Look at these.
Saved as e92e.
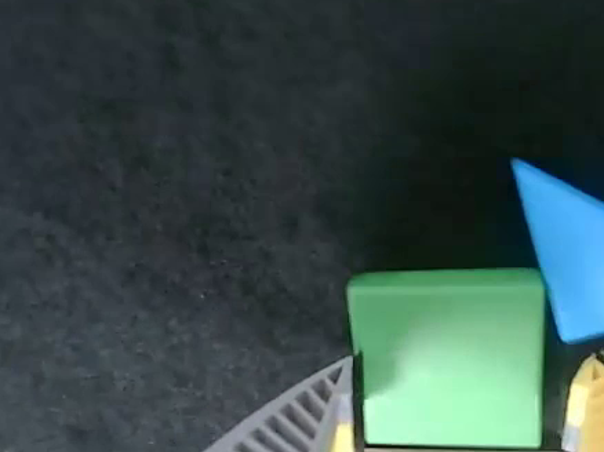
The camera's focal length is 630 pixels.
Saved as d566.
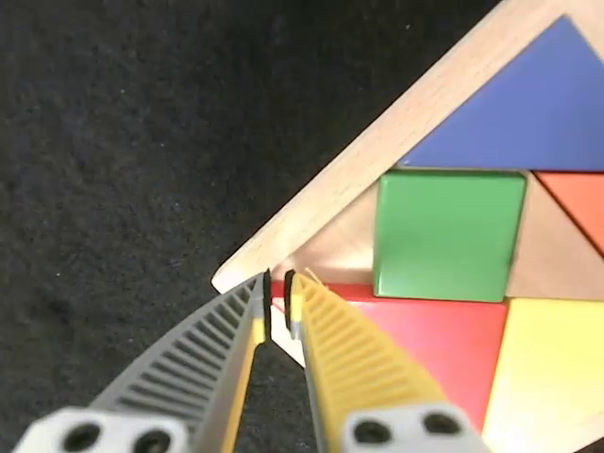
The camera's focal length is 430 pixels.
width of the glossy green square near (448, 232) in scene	0.038 metres.
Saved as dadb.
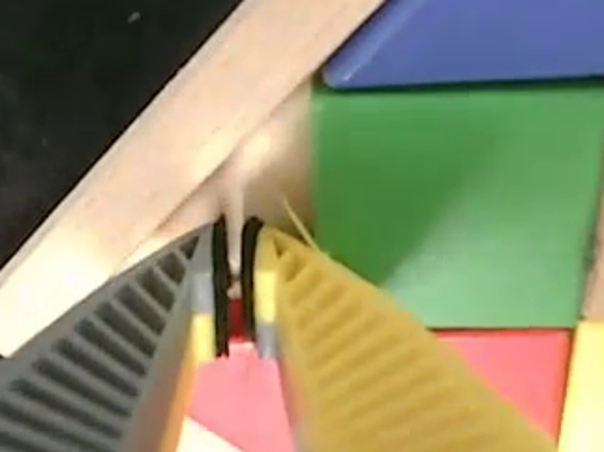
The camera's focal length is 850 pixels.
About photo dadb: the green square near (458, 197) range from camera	0.125 metres.
